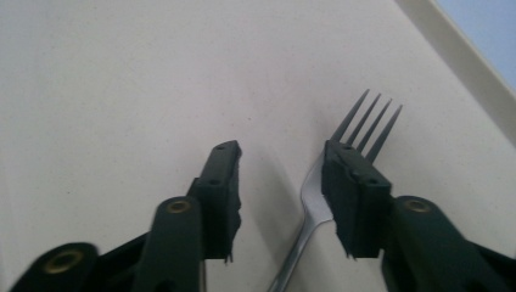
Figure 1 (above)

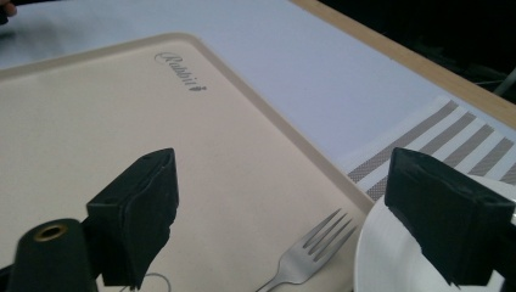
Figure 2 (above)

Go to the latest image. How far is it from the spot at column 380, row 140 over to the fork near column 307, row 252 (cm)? 15
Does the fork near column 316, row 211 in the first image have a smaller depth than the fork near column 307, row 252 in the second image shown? Yep
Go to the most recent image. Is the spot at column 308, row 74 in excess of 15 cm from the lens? Yep
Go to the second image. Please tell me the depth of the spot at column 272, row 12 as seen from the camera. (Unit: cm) 48
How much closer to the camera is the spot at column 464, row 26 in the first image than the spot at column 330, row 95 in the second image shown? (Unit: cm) 17
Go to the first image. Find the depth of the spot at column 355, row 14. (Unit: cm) 17
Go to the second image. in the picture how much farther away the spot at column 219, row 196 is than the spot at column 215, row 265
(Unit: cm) 4
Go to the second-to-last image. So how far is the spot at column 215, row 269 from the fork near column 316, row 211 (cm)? 6
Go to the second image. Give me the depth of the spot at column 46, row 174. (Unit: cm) 22
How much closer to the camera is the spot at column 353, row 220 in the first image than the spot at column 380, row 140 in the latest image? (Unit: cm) 21
